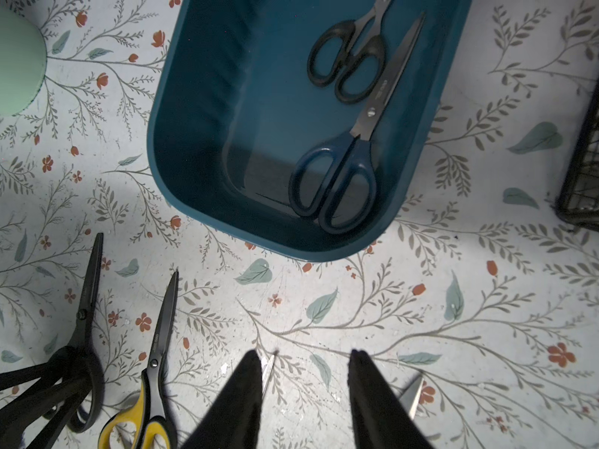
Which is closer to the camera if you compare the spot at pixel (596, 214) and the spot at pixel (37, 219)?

the spot at pixel (596, 214)

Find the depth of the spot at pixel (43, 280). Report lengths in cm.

27.8 centimeters

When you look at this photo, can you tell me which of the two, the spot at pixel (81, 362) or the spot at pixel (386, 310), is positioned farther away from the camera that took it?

the spot at pixel (81, 362)

